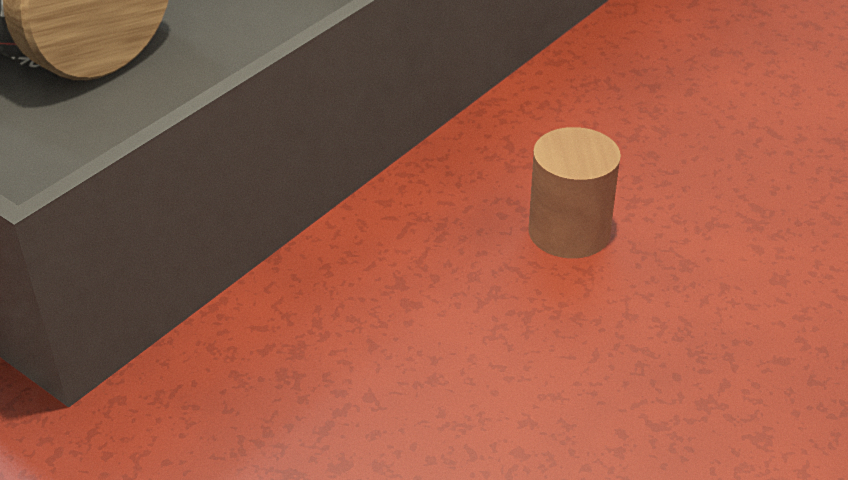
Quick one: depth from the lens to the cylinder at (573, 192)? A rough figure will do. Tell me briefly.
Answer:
It's roughly 41 centimeters from the lens.
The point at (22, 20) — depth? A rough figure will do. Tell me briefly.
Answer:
I'd estimate 46 centimeters.
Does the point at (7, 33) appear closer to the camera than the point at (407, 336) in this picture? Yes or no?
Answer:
No
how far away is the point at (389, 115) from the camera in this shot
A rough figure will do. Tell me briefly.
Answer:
Depth: 46 centimeters.
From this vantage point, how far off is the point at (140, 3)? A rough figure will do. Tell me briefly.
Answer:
Somewhere near 50 centimeters.
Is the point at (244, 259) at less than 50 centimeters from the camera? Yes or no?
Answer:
Yes
